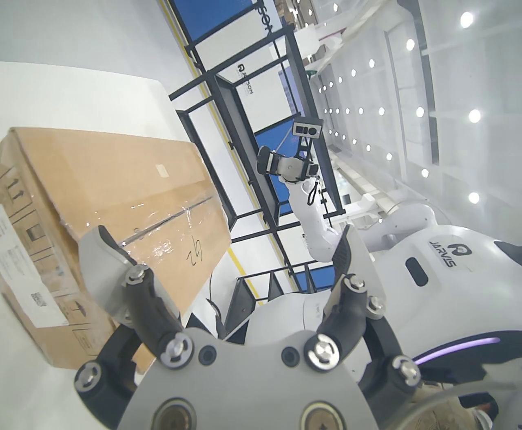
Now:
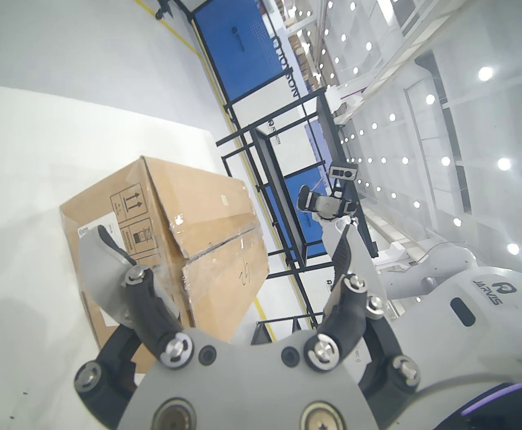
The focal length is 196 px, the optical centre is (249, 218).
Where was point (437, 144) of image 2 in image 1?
[413, 94]
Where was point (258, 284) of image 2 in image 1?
[217, 258]
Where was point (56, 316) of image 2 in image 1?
out of view
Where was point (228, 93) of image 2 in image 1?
[190, 31]
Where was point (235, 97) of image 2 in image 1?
[198, 36]
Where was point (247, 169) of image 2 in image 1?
[218, 123]
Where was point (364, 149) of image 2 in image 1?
[342, 99]
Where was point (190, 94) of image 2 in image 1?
[142, 34]
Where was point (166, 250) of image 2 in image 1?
[64, 248]
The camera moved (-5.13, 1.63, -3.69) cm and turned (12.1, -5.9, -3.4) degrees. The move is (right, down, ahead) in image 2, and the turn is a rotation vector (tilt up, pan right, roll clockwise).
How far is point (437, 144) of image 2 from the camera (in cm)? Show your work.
Match in image 1: (413, 94)
Lens distortion: too large to triangulate
Estimated depth ≈ 385.7 cm
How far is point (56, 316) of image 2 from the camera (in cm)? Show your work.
Match in image 1: out of view, so can't triangulate
Estimated depth ≈ 21.5 cm
